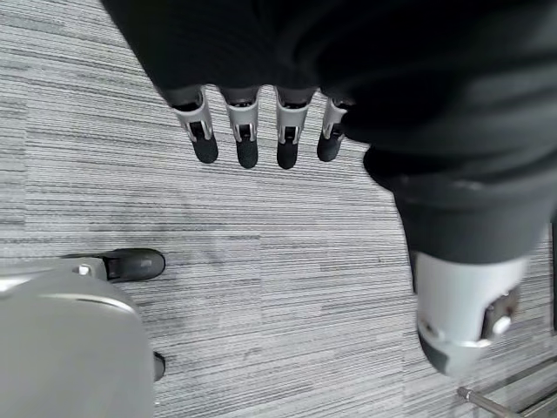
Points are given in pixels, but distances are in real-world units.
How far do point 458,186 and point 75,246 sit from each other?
25.37 inches

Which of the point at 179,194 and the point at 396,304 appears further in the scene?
the point at 396,304

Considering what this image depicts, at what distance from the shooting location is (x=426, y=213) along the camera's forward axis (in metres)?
0.07

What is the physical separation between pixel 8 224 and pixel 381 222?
860 millimetres

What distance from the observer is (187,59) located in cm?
7.7

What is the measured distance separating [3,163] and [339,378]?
2.957 feet

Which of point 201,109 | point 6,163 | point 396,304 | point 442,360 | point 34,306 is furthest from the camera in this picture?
point 396,304

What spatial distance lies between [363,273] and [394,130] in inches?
30.50

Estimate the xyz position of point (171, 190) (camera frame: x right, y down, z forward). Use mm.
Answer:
(-243, -76, 592)

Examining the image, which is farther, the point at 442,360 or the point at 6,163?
the point at 6,163

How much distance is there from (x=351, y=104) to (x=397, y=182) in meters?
0.03

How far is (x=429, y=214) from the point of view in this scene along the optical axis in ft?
0.24

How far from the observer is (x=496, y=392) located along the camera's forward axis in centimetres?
103.7

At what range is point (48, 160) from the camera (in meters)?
0.51

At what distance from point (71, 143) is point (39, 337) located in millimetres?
485

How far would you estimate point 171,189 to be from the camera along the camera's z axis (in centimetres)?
59.1

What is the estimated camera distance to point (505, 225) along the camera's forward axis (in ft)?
0.20

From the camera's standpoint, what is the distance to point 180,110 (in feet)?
0.40

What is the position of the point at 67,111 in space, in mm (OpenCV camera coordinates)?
(-416, -218, 522)

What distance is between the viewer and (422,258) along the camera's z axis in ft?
0.27

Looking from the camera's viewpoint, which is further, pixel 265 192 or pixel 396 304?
pixel 396 304

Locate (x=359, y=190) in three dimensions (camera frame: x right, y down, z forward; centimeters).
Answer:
(21.9, -10.1, 78.4)

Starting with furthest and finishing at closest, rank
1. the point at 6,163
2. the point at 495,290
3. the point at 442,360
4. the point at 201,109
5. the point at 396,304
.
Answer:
the point at 396,304, the point at 6,163, the point at 201,109, the point at 442,360, the point at 495,290
